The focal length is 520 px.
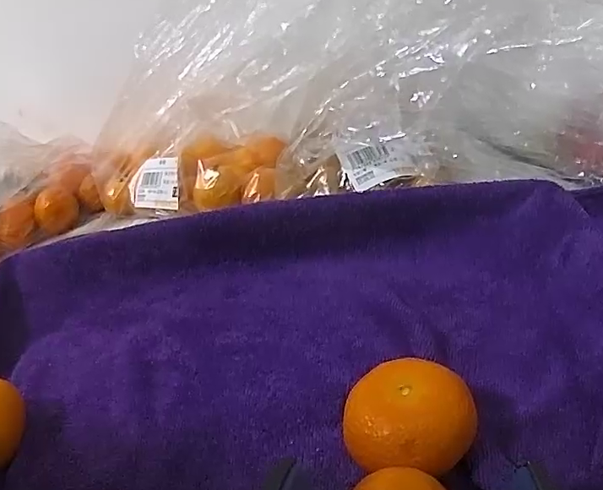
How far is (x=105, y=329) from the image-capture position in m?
0.26

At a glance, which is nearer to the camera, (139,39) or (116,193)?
(139,39)

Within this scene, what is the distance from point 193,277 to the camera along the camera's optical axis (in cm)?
27.7

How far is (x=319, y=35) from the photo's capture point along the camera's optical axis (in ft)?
1.10

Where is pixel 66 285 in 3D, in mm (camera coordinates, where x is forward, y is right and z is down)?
(285, -140, 18)

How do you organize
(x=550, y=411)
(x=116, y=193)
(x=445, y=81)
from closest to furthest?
(x=550, y=411) < (x=445, y=81) < (x=116, y=193)

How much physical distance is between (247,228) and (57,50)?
0.32 meters

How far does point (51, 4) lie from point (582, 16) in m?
0.44

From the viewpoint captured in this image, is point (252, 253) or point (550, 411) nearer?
point (550, 411)

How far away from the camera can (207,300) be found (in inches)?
10.26

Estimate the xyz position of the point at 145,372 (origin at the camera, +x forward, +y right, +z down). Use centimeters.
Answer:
(22.2, -7.1, 5.3)

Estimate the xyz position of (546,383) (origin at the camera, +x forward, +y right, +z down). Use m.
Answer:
(0.167, 0.088, 0.049)

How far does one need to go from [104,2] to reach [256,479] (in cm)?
41.9

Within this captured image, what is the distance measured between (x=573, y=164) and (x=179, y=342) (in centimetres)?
22.6

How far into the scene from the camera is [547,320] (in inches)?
7.56

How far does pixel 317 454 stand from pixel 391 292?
9.0cm

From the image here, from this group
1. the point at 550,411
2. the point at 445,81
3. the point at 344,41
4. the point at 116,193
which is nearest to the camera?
the point at 550,411

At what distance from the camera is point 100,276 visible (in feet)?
0.93

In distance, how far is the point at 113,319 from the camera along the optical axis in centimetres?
26.6

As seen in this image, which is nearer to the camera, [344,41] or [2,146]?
[344,41]

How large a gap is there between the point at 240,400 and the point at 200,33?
0.875 feet

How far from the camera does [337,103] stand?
318 mm

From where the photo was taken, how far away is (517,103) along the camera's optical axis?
0.832ft
